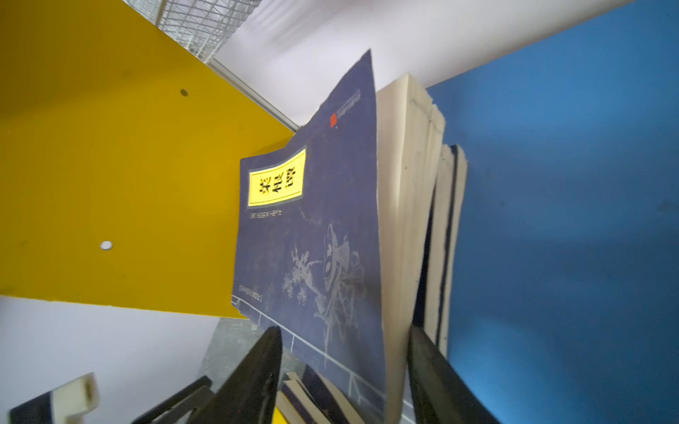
Operator: Is the top book more than 0.7 in off-axis relative to the gripper?
(A) No
(B) Yes
Robot: (B) Yes
Operator: The yellow label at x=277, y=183 is the goal; which way does the top book move relative to the camera: farther or closer?
(A) closer
(B) farther
Robot: (B) farther
Operator: Hey, can you tell whether the yellow label is left or right of the gripper in this picture?
(A) left
(B) right
Robot: (A) left
